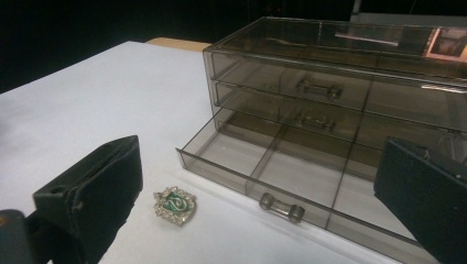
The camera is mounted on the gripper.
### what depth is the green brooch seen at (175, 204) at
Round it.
21 cm

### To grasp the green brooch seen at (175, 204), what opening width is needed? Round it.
4 cm

